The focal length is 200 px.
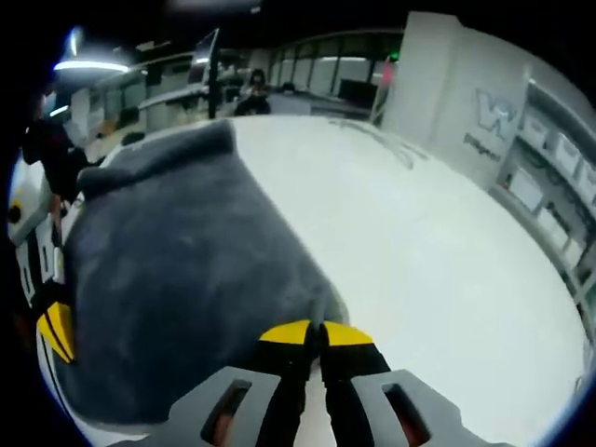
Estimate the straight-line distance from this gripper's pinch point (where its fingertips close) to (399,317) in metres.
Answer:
0.072

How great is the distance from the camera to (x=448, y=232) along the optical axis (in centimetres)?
26.4

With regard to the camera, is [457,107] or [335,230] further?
[457,107]

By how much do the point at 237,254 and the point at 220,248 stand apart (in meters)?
0.018

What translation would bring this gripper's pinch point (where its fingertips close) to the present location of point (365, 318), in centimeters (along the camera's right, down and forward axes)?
(3.3, 1.4, 1.6)

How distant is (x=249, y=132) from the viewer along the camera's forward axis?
18.29 inches

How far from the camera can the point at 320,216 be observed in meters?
0.234

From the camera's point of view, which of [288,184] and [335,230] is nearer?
[335,230]

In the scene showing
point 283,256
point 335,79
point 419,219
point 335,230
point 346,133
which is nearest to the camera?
point 283,256

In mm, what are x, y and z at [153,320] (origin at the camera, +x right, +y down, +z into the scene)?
(-116, 66, 102)

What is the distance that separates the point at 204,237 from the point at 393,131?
285.3 cm

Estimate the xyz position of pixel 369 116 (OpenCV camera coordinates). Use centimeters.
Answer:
(82.1, -158.4, 231.3)

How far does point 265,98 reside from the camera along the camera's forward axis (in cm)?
254.1

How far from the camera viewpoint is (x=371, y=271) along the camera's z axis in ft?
0.599

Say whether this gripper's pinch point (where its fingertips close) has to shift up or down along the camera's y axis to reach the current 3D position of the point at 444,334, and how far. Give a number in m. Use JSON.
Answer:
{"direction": "down", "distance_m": 0.040}

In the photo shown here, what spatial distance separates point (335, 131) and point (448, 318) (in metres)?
0.629

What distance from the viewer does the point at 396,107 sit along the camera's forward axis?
210.5 cm

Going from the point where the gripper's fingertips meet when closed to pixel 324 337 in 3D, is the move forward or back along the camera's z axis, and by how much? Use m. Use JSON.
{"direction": "back", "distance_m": 0.033}

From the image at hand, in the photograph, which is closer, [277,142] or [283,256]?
[283,256]

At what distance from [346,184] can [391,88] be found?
274.9 centimetres

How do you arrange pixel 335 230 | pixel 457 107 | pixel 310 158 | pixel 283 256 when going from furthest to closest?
pixel 457 107, pixel 310 158, pixel 335 230, pixel 283 256

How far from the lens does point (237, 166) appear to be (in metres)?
0.289

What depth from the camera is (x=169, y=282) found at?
0.128 metres

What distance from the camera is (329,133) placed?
56.4 cm

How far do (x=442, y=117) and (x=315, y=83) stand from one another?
357.1cm

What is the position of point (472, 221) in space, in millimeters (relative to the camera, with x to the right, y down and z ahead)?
(351, -23, 321)

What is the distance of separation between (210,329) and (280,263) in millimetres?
79
